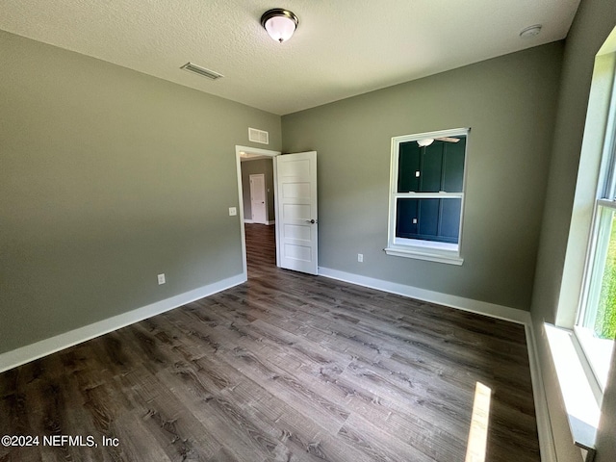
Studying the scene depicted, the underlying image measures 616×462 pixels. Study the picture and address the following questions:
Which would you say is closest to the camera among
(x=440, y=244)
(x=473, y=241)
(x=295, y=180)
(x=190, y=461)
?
(x=190, y=461)

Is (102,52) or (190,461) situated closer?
(190,461)

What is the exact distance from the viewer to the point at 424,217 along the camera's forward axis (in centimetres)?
530

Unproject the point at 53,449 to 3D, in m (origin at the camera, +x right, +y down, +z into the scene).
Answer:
(-1.43, 1.23, 1.36)

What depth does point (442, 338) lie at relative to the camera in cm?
232

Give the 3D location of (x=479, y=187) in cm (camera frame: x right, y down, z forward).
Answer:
(186, -47, 263)

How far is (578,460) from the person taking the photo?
875 mm

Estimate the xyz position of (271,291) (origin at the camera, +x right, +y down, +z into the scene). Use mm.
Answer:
(-521, 869, 3508)

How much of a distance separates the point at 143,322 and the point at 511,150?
429 centimetres

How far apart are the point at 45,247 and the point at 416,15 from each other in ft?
11.9

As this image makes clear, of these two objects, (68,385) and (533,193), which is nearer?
(68,385)

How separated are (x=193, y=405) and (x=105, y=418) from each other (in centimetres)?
53

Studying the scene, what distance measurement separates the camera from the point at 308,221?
159 inches

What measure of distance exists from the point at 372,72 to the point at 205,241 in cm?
295

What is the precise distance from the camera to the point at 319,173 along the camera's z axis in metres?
3.90

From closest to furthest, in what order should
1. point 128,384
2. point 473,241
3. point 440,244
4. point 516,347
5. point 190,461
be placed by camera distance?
1. point 190,461
2. point 128,384
3. point 516,347
4. point 473,241
5. point 440,244

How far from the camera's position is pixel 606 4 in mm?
1186

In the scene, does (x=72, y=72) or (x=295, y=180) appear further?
(x=295, y=180)

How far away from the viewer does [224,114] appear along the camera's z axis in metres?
3.42

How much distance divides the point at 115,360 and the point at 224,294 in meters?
1.45

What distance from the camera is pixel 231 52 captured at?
7.49 feet

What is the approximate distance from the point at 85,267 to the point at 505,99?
4.46 meters

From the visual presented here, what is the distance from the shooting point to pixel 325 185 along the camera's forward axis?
3859 millimetres
